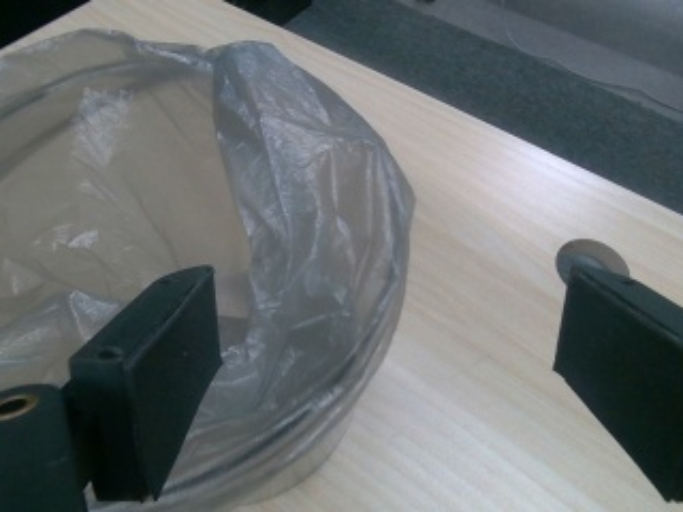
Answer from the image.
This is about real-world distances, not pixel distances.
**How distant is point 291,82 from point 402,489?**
21.1 centimeters

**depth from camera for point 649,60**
143.3 centimeters

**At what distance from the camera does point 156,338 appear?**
7.2 centimeters

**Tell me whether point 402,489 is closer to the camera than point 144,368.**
no

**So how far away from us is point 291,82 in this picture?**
16.4 centimeters

